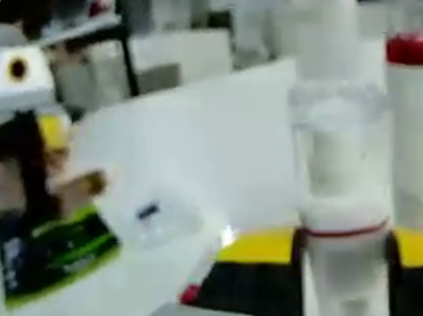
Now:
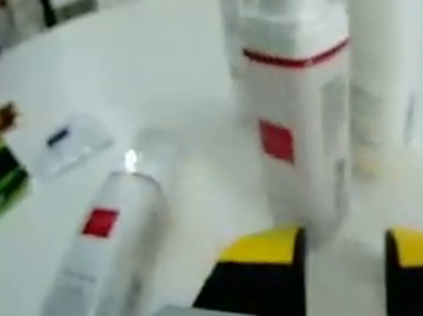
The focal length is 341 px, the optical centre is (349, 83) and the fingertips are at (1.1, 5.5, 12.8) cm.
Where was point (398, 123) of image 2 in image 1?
out of view
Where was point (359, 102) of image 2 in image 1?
[416, 208]
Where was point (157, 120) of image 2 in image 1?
[241, 204]
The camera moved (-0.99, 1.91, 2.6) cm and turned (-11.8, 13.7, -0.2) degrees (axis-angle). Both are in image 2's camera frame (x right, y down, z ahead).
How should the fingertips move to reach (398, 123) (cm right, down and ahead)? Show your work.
In image 1: out of view, so can't triangulate
Estimated depth ≈ 15.2 cm
Right of the camera = (x − centre x) × depth ÷ focal length = (398 − 349) × 15.2 ÷ 341 = 2.2 cm
Down from the camera = (y − centre y) × depth ÷ focal length = (123 − 83) × 15.2 ÷ 341 = 1.8 cm
From the fingertips = (right, down, depth) − fingertips = (2.2, 1.8, 15.2) − (1.1, 5.5, 12.8) = (1.1, -3.7, 2.4) cm
Between the fingers? no
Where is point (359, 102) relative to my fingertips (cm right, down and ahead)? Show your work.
In image 1: (416, 208)
Lens distortion: too large to triangulate
Estimated depth ≈ 14.6 cm
Right of the camera = (x − centre x) × depth ÷ focal length = (359 − 349) × 14.6 ÷ 341 = 0.4 cm
Down from the camera = (y − centre y) × depth ÷ focal length = (102 − 83) × 14.6 ÷ 341 = 0.8 cm
From the fingertips = (right, down, depth) − fingertips = (0.4, 0.8, 14.6) − (1.1, 5.5, 12.8) = (-0.7, -4.7, 1.8) cm
Between the fingers? no
